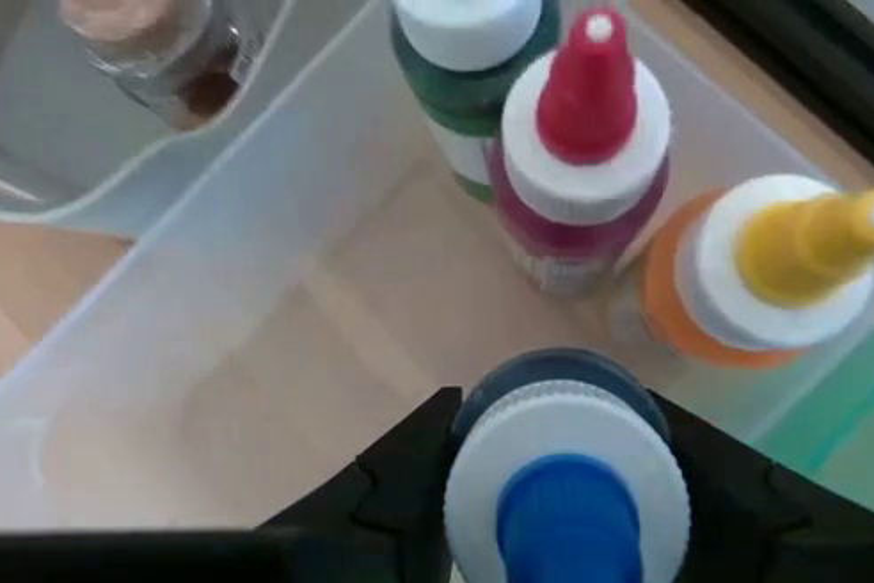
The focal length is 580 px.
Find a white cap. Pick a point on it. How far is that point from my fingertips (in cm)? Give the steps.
Where the fingertips would meet: pixel (551, 414), depth: about 10.9 cm
White cap: pixel (468, 34), depth: about 10.0 cm
Ahead = object depth - fingertip depth = 10.0 - 10.9 = -0.9 cm
Right of the fingertips: about -1.5 cm
Down from the fingertips: about -6.7 cm
Straight-line distance = sqrt(ahead^2 + right^2 + down^2) = sqrt((-0.9)^2 + (-1.5)^2 + (-6.7)^2) = 6.9 cm
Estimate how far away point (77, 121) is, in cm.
20.5
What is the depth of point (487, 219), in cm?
19.2
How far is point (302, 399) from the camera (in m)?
0.19
